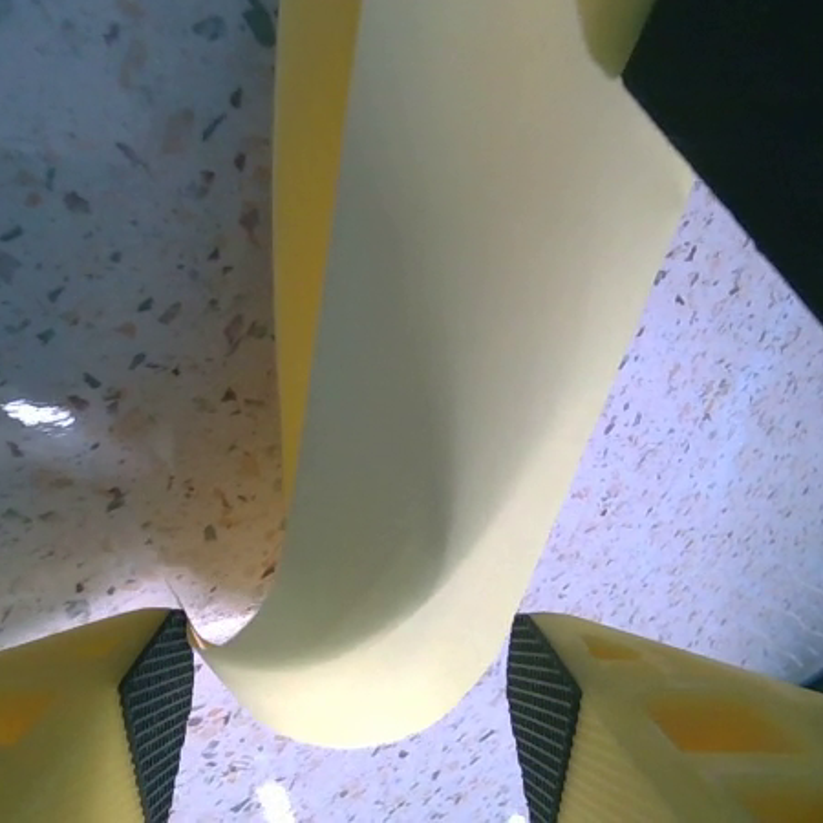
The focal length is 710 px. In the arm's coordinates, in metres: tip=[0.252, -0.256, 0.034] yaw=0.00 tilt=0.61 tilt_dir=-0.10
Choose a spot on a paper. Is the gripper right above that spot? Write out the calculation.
Paper: at (509, 196)
Going straight down, the gripper lands at: (295, 579)
Error right in the picture: about 0.031 m
Error up in the picture: about 0.052 m
Picture right, in the arm's axes = (cos(yaw), sin(yaw)) = (cos(0.00), sin(0.00)) = (1.000, 0.000)
Picture up, in the arm's axes = (-sin(yaw), cos(yaw)) = (0.000, 1.000)
Move = error right * picture right + error up * picture up = 0.031 * (1.000, 0.000) + 0.052 * (0.000, 1.000) = (0.031, 0.052) m
Target = tip + move = (0.252, -0.256) + (0.031, 0.052) = (0.283, -0.204) m
Length of the move = sqrt(0.031^2 + 0.052^2) = 0.061 m
Lined up (within 0.02 m)? 0.061 >= 0.02, so no
